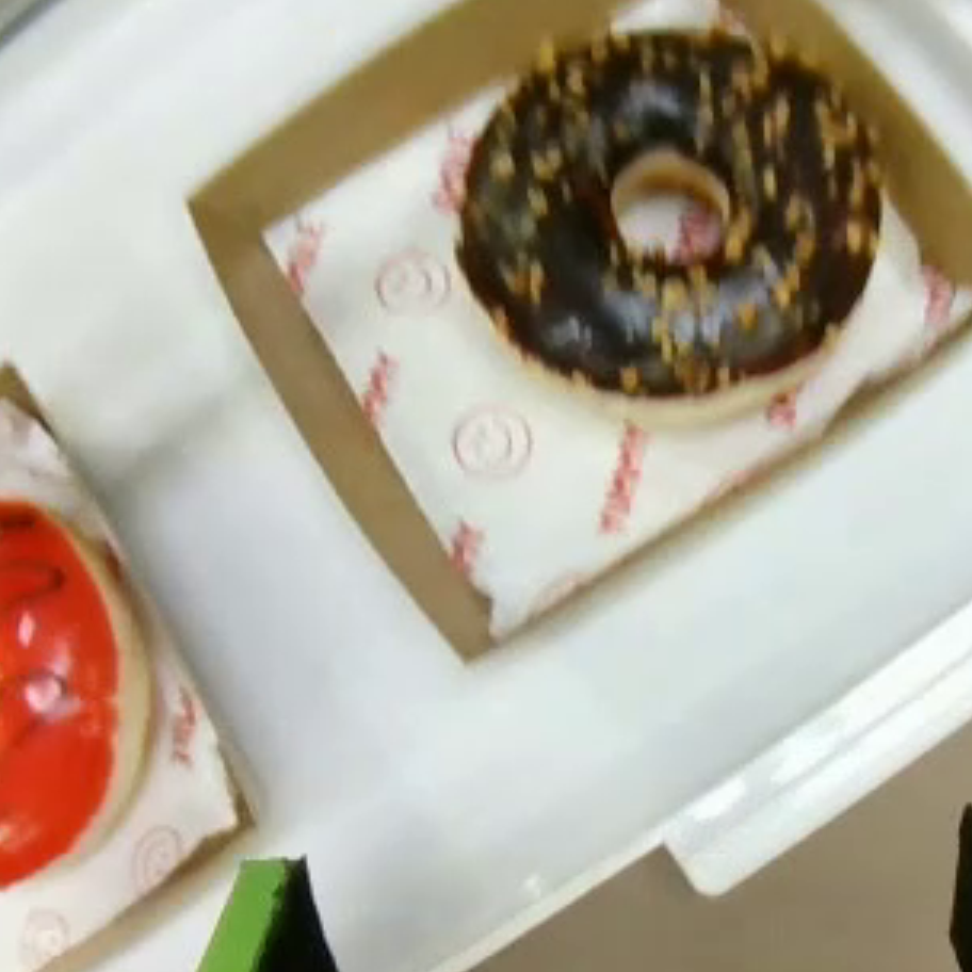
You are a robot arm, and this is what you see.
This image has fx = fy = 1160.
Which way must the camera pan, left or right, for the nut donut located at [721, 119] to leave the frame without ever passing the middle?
left
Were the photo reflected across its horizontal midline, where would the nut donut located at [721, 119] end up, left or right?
right
